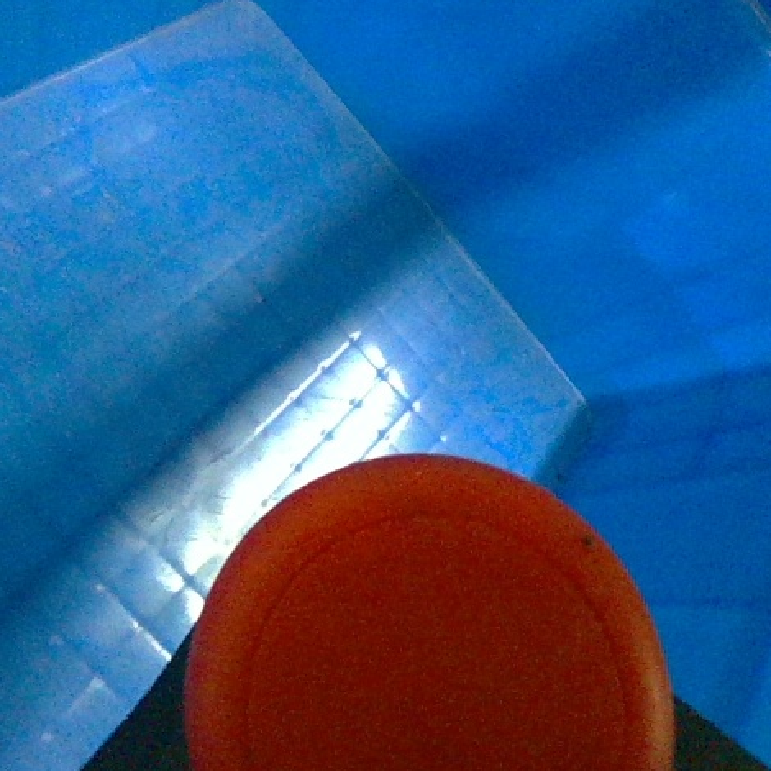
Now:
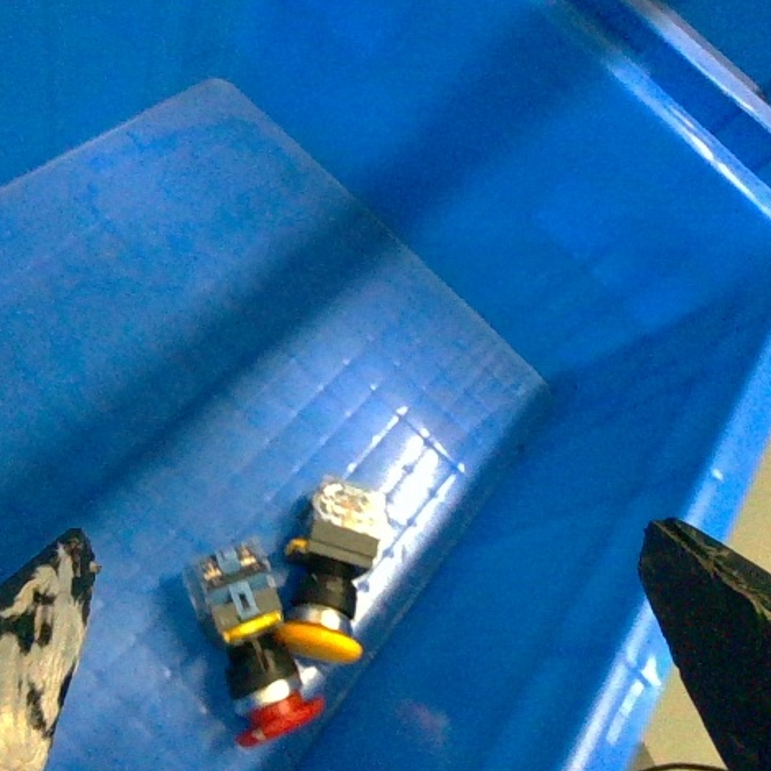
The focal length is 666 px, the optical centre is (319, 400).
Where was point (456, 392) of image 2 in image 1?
[498, 412]
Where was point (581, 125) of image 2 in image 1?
[717, 128]
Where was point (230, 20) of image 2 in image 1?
out of view
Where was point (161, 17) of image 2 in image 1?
out of view
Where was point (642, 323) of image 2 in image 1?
[722, 360]
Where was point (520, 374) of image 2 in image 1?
[562, 392]
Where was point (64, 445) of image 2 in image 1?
[48, 470]
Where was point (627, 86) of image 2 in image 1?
out of view
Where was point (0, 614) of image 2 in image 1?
on the gripper
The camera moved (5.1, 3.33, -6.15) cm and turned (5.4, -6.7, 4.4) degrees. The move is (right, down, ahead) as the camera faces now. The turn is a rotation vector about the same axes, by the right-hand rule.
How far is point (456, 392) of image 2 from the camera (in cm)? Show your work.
Match in image 1: (498, 412)
Lens distortion: small
With the camera's turn undone = (498, 412) rotated by (-5.4, 6.7, -4.4) degrees = (589, 459)
Disparity in x = 589 - 456 = 133 px
Pixels from centre = 589 - 319 = 270 px
Depth = (focal length * move right - pixels from centre * move ahead) / disparity = (666 * 5.1 - 270 * (-6.15)) / 133 = (3396.6 - (-1660.5)) / 133 = 5057.1 / 133 = 38.0 cm
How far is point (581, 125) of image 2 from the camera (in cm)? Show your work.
Match in image 1: (717, 128)
Lens distortion: small
With the camera's turn undone = (717, 128) rotated by (-5.4, 6.7, -4.4) degrees = (792, 147)
Disparity in x = 792 - 581 = 211 px
Pixels from centre = 792 - 319 = 473 px
Depth = (focal length * move right - pixels from centre * move ahead) / disparity = (666 * 5.1 - 473 * (-6.15)) / 211 = (3396.6 - (-2908.95)) / 211 = 6305.55 / 211 = 29.9 cm
